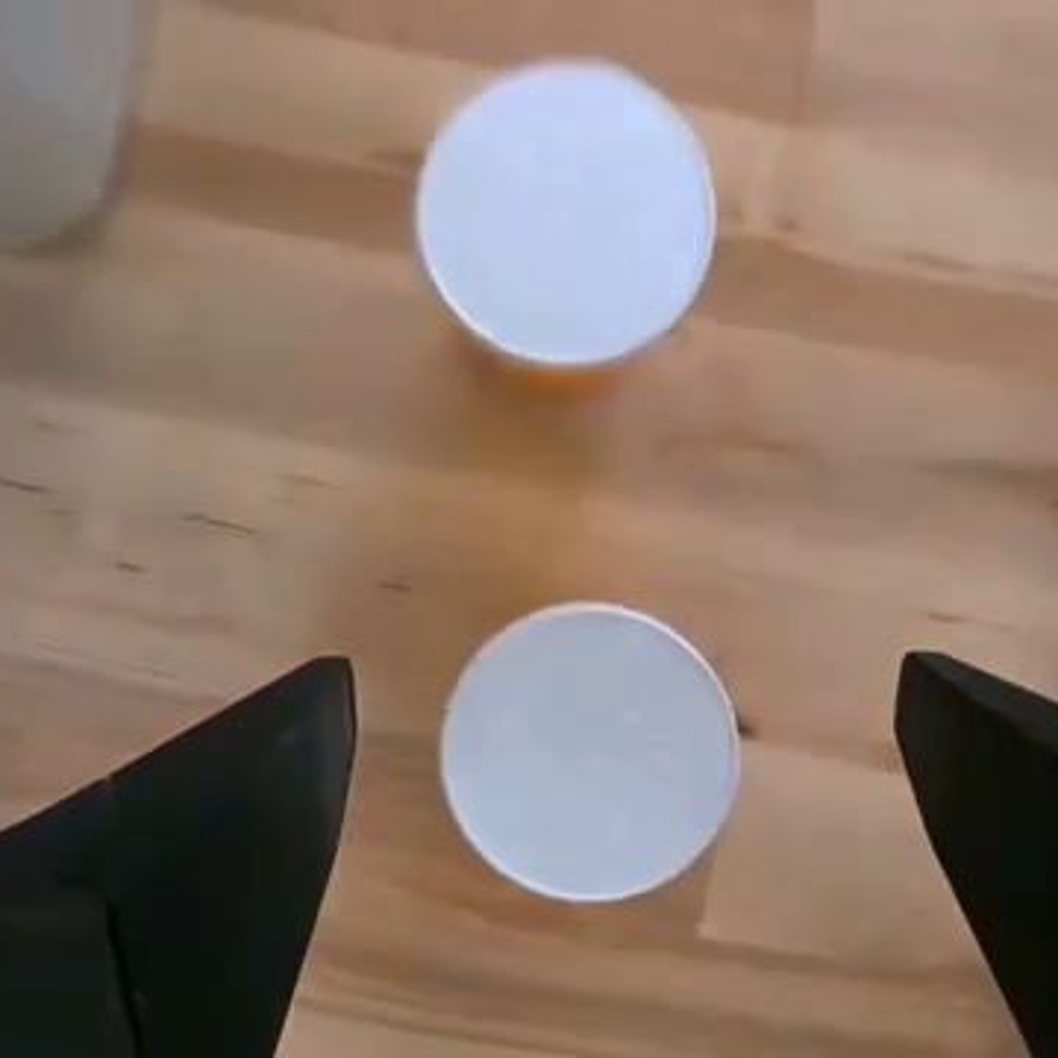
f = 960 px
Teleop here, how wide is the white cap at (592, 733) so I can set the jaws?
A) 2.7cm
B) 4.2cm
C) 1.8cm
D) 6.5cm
B
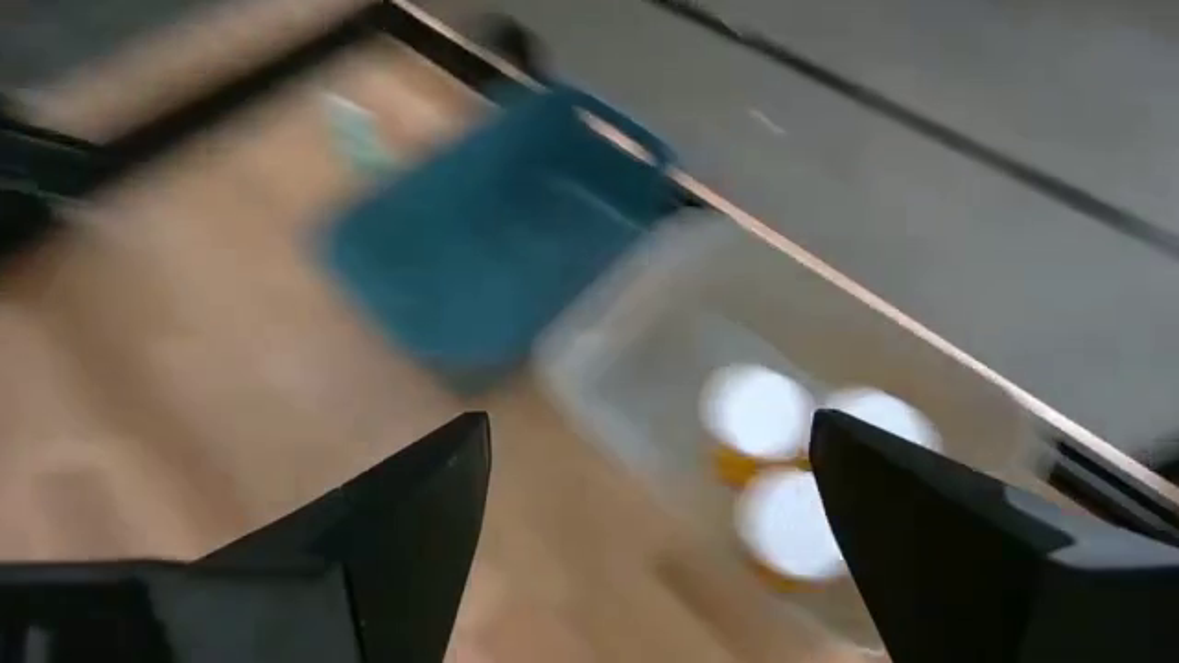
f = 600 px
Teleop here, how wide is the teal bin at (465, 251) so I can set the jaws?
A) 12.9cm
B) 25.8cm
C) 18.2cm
A
